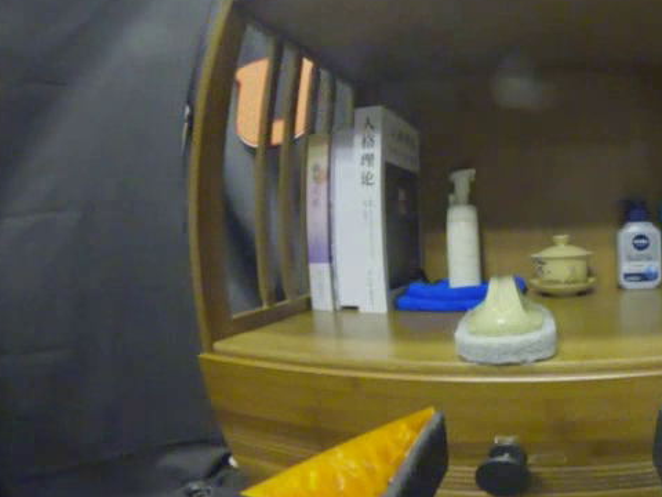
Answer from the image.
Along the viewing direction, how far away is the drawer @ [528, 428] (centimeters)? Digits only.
25.5
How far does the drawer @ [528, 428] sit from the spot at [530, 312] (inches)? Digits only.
3.8
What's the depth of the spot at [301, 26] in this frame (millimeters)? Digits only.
472
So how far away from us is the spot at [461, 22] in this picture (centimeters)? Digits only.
42.9
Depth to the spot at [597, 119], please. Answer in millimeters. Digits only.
511
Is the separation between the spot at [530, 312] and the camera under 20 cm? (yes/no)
No
